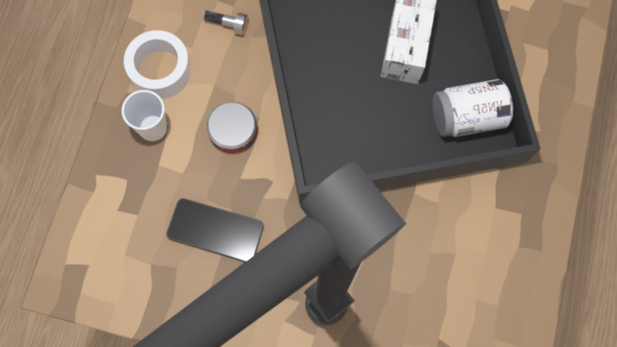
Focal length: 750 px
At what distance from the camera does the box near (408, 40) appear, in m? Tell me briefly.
Maybe 1.27 metres.
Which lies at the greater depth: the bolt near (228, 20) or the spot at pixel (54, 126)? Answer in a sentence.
The farther one is the spot at pixel (54, 126).
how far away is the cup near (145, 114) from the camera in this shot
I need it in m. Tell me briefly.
About 1.29 metres.
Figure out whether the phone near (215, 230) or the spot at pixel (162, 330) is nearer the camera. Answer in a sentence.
That's the spot at pixel (162, 330).
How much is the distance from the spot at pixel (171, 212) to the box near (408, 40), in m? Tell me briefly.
About 0.49 metres, straight-line.
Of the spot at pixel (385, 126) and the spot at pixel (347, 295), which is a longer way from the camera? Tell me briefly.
The spot at pixel (385, 126), by depth.
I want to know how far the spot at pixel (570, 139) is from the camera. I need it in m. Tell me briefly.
Approximately 1.31 metres.
